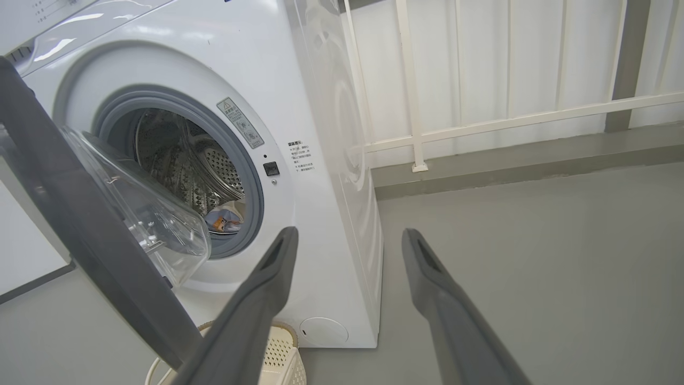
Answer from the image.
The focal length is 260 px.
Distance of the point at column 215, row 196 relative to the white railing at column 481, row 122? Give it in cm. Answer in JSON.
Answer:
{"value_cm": 106.2}
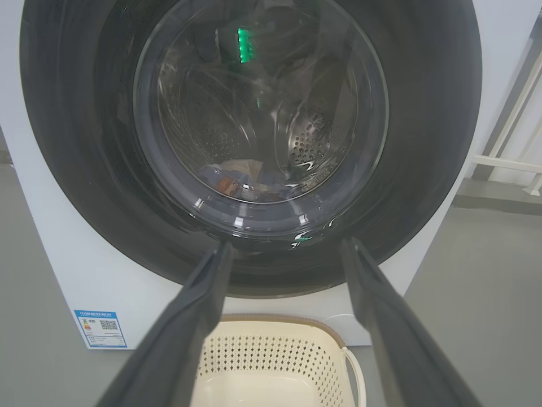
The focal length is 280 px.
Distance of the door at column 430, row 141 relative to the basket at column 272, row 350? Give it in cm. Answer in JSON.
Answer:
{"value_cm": 43.0}
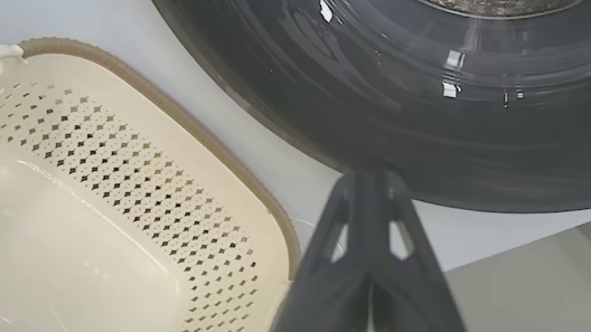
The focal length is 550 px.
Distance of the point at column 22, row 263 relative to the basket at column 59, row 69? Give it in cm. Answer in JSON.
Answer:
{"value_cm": 16.4}
